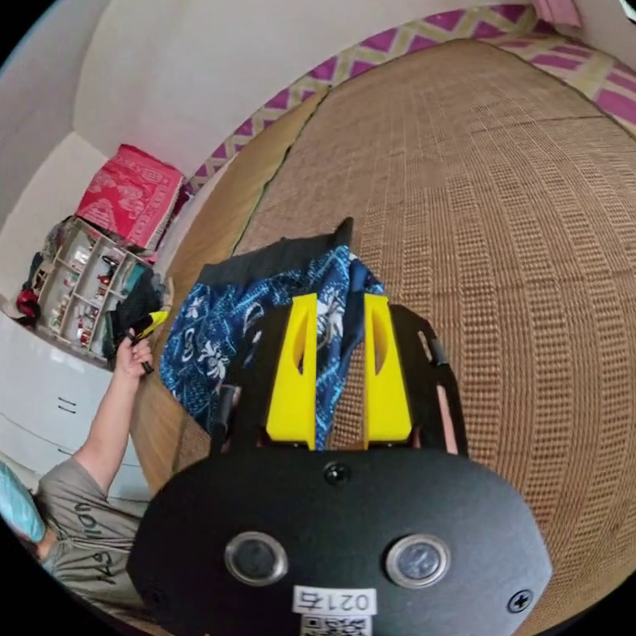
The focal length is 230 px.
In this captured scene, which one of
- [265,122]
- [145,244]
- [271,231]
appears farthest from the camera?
[145,244]

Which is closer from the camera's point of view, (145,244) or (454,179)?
(454,179)

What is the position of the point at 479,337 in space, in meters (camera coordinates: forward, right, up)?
(0.271, 0.229, -0.032)

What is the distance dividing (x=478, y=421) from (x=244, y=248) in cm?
92.9

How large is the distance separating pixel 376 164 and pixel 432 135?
197 millimetres

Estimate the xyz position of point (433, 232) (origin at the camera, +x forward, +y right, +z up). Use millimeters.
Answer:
(378, 221, 163)

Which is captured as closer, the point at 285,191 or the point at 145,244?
the point at 285,191

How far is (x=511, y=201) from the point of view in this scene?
0.923 ft

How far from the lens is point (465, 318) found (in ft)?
0.967

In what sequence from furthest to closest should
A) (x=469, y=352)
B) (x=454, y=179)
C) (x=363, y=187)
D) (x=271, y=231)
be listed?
(x=271, y=231)
(x=363, y=187)
(x=454, y=179)
(x=469, y=352)

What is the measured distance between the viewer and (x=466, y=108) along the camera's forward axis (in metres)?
0.417

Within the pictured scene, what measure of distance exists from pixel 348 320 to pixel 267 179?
3.629 feet

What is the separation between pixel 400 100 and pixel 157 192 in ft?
14.668

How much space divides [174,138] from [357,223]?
427.5 cm

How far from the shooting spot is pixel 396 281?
1.299ft

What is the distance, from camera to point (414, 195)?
0.437m

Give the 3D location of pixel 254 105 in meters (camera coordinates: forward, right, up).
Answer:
(2.038, -0.908, 2.643)

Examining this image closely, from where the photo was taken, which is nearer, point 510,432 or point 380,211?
point 510,432

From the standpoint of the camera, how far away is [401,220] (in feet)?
1.443

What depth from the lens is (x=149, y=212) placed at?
3261 millimetres

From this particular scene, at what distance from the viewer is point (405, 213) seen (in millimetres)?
439

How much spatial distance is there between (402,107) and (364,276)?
0.845 metres

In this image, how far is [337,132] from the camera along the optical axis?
2.873 ft
